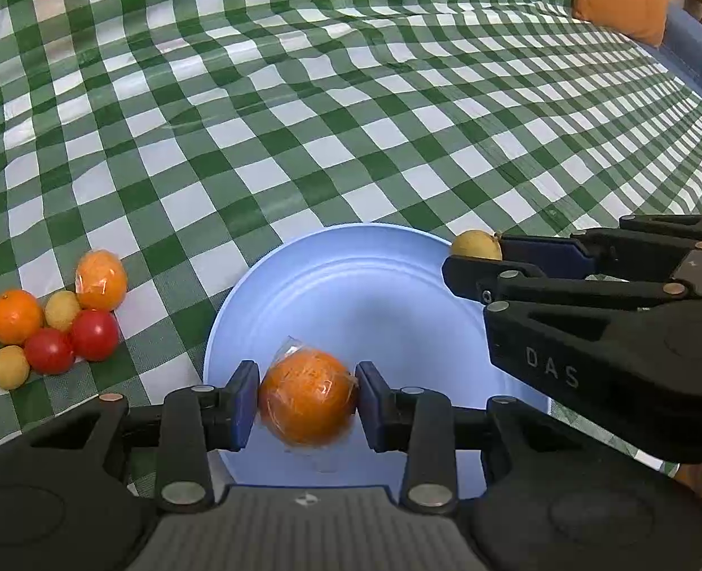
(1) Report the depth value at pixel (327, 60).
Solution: It's about 0.399 metres away.
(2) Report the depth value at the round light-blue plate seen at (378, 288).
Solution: It's about 0.270 metres away.
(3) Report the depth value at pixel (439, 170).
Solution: It's about 0.353 metres away.
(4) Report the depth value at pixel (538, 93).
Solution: It's about 0.468 metres away.
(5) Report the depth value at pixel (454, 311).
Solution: It's about 0.270 metres away.
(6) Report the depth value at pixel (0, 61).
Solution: It's about 0.272 metres away.
